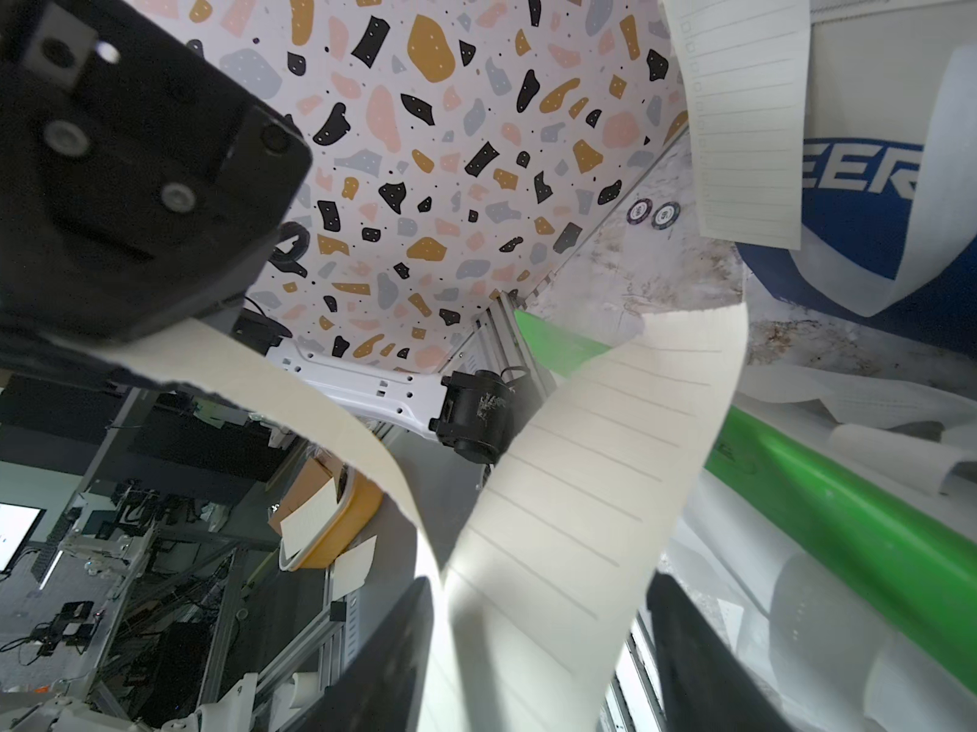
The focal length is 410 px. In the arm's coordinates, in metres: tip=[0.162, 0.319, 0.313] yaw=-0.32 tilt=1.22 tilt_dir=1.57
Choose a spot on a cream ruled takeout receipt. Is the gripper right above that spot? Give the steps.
Cream ruled takeout receipt: at (541, 585)
Where the gripper would land: (545, 597)
Offset right in the picture ≈ 0.004 m
Offset up in the picture ≈ 0.001 m
Picture right, in the arm's axes = (cos(yaw), sin(yaw)) = (cos(-0.32), sin(-0.32)) = (0.949, -0.315)
Picture up, in the arm's axes = (-sin(yaw), cos(yaw)) = (0.315, 0.949)
Move = offset right × picture right + offset up × picture up = 0.004 × (0.949, -0.315) + 0.001 × (0.315, 0.949) = (0.004, 0.000) m
Target = tip + move = (0.162, 0.319) + (0.004, 0.000) = (0.166, 0.319) m
Length of the move = √(0.004² + 0.000²) = 0.004 m
Lined up (within 0.02 m)? 0.004 < 0.02, so yes
